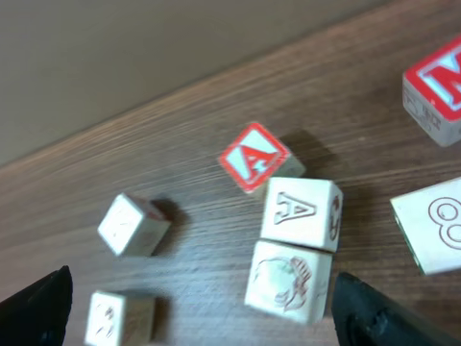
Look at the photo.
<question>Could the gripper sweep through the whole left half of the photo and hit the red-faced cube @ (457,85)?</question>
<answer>no</answer>
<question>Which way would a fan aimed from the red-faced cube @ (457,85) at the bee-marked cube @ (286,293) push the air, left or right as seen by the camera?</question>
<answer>left</answer>
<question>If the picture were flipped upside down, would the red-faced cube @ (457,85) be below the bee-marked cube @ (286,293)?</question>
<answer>yes</answer>
